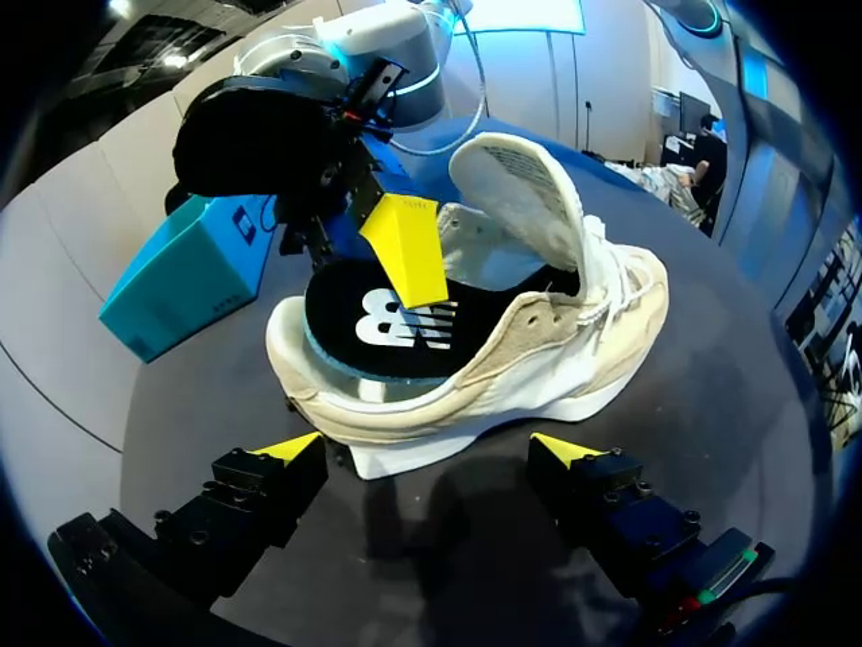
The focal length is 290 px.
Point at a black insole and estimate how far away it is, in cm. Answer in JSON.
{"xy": [360, 326], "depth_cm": 12.0}
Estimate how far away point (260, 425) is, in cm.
21.8
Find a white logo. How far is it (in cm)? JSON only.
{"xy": [387, 324], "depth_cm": 12.3}
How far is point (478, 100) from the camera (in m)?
1.52
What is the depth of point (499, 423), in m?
0.18
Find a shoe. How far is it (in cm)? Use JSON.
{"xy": [560, 353], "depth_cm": 12.5}
